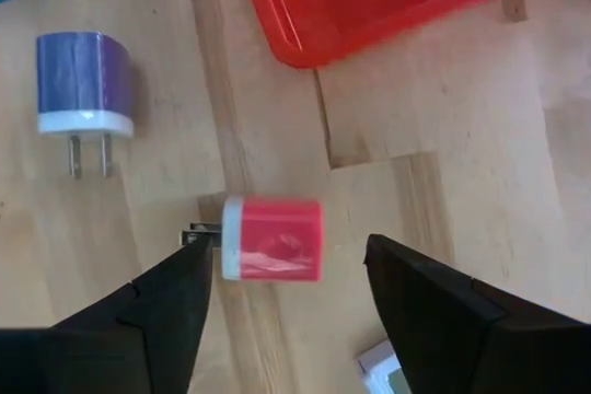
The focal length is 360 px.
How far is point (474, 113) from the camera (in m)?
0.144
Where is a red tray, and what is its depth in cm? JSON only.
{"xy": [316, 29], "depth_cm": 14.0}
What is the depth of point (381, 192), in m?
0.148
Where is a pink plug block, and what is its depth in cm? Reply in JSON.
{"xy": [273, 228], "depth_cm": 12.3}
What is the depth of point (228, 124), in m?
0.151
